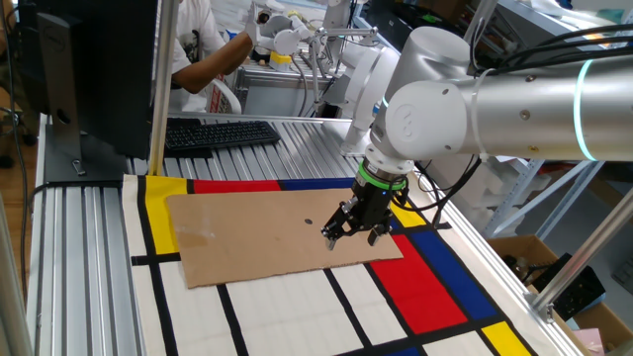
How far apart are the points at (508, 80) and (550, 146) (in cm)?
8.0
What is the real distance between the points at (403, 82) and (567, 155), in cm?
29.7
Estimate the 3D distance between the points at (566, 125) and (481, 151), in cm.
10.3
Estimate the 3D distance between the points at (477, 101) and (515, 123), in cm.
5.0
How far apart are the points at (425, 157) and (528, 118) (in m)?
0.140
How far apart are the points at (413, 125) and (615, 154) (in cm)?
20.9
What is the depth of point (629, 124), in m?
0.372
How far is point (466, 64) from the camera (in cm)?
61.0
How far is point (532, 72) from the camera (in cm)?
44.7
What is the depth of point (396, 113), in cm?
56.0
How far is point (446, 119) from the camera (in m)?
0.507
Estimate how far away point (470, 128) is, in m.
0.488
